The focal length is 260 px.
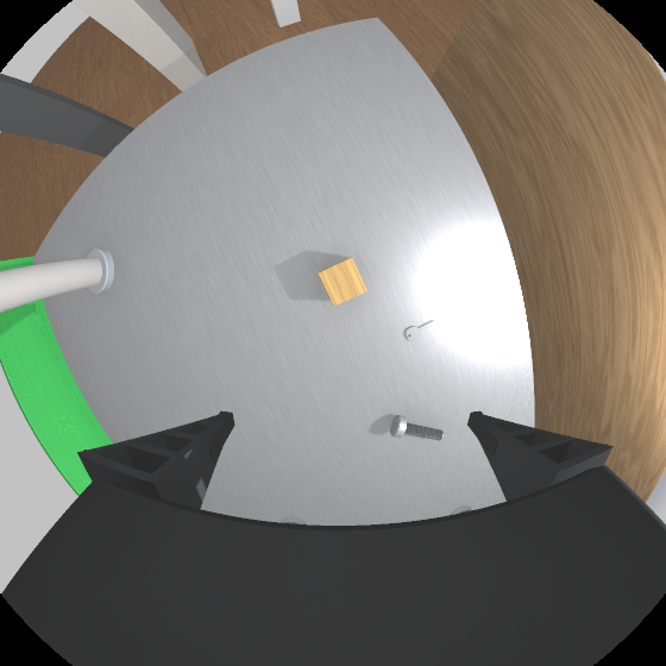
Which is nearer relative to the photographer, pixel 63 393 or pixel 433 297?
pixel 433 297

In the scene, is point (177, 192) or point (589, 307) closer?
point (177, 192)

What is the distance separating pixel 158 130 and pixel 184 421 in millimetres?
564

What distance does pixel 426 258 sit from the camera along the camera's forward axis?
0.357m

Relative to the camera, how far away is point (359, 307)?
1.246 feet

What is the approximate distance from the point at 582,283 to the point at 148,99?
222.0cm

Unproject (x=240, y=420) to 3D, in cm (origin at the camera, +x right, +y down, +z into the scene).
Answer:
(-16.8, 16.0, 44.2)

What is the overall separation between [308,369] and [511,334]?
353 millimetres

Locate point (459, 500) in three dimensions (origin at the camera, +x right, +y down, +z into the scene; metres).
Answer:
(0.308, 0.406, 0.498)

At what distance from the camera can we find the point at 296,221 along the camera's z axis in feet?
1.142

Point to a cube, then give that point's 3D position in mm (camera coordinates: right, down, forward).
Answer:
(341, 281), at (11, -64, 323)

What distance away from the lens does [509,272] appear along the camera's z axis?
1.165 ft

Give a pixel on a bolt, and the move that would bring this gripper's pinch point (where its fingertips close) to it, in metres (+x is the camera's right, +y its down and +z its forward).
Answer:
(402,427), offset (0.103, 0.114, 0.291)

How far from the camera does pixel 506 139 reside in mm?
412

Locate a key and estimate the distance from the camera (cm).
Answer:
(418, 331), 38.3 cm

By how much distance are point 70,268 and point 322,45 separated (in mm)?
566

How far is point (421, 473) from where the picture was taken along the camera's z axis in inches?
18.47

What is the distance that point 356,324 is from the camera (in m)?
0.387

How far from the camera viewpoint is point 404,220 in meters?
0.343
